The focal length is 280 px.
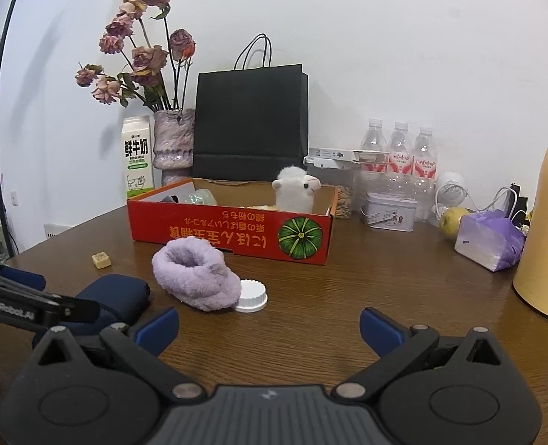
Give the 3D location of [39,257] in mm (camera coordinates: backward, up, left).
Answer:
(-353, -51, 407)

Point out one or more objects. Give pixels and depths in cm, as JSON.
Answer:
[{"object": "white lid", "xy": [251, 296], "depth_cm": 26.1}, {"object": "tin", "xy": [391, 210], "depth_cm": 51.4}]

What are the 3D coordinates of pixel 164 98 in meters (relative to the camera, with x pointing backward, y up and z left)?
(-0.574, 0.297, 0.256)

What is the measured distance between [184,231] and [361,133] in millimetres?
462

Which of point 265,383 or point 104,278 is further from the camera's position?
point 104,278

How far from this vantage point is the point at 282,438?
3.9cm

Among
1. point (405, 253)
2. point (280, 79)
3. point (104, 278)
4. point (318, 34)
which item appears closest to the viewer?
point (104, 278)

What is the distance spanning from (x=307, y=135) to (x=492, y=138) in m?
0.483

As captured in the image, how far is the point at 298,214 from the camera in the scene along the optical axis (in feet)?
1.143

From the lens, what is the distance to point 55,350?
6.0cm

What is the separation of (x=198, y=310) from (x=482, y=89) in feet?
2.532

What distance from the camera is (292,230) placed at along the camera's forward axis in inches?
14.04

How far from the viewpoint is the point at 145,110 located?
73.4 centimetres

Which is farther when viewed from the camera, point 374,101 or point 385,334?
point 374,101

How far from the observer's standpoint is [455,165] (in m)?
0.569

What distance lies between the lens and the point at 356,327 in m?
0.240

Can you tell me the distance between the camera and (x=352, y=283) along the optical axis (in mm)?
319

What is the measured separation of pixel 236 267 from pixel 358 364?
0.672 feet
